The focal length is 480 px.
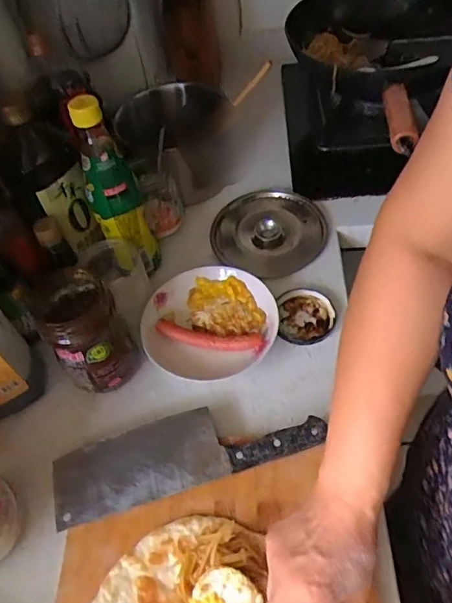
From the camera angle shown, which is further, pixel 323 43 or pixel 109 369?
pixel 323 43

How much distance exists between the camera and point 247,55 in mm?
1192

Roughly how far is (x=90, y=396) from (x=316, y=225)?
1.356 feet

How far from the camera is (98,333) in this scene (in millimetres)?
503

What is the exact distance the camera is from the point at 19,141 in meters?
0.553

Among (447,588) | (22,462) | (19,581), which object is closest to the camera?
(447,588)

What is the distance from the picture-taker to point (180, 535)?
0.468 m

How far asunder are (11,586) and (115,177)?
0.449 m

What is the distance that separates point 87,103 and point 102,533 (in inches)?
17.36

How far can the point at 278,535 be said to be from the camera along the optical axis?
38.6 centimetres

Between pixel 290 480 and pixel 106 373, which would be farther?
pixel 106 373

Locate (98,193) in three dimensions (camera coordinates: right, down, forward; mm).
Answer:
(-154, -131, 583)

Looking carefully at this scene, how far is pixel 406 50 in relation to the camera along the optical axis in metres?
0.849

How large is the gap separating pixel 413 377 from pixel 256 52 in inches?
43.01

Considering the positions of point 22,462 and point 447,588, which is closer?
point 447,588

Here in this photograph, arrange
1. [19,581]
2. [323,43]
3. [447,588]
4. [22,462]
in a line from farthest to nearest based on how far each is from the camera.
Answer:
[323,43], [22,462], [19,581], [447,588]

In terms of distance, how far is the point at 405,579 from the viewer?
56.1 cm

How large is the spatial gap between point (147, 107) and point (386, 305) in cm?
65.2

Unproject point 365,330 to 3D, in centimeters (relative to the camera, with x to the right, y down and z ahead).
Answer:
(10.7, 2.2, 36.8)

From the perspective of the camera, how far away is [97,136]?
55.4 centimetres

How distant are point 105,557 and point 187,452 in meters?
0.124

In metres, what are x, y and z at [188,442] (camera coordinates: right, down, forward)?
(-0.040, 0.151, 0.518)

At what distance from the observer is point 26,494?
52.8 centimetres
